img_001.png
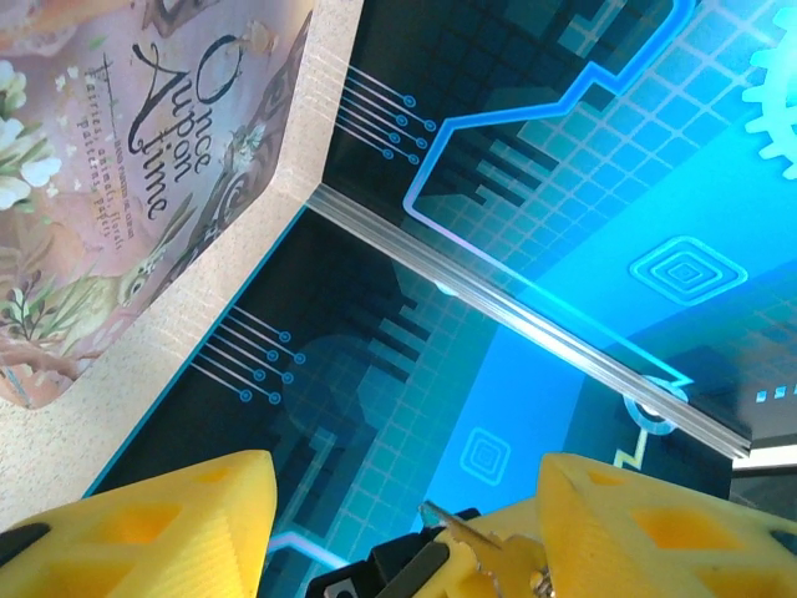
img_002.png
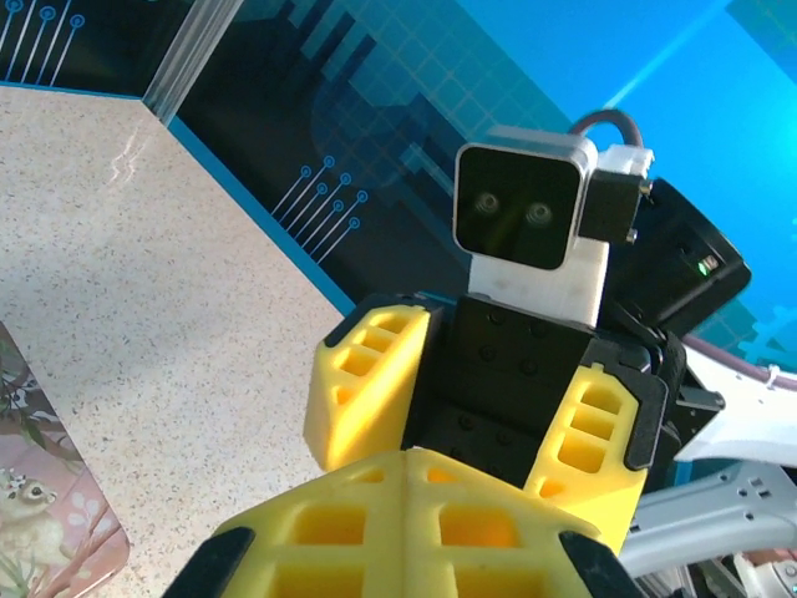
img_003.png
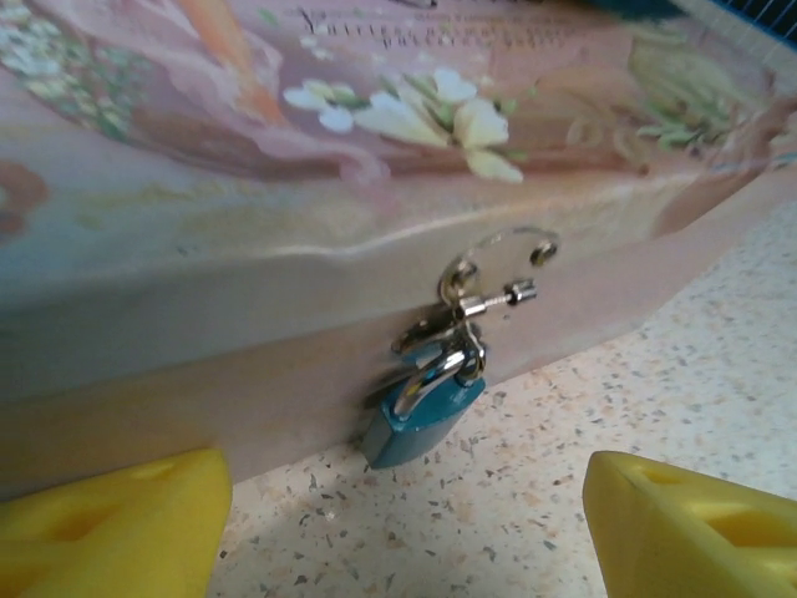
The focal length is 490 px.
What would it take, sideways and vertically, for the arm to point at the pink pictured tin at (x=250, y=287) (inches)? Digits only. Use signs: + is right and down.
[-1, -2]

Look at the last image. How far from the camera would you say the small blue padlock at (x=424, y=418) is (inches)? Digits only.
4

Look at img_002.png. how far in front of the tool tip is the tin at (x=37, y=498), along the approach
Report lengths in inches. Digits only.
4

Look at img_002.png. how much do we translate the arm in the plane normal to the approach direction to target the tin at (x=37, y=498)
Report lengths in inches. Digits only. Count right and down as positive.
[-7, 5]

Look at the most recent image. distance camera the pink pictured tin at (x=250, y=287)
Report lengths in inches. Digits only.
2

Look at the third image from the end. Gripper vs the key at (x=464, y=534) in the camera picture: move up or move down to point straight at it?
down

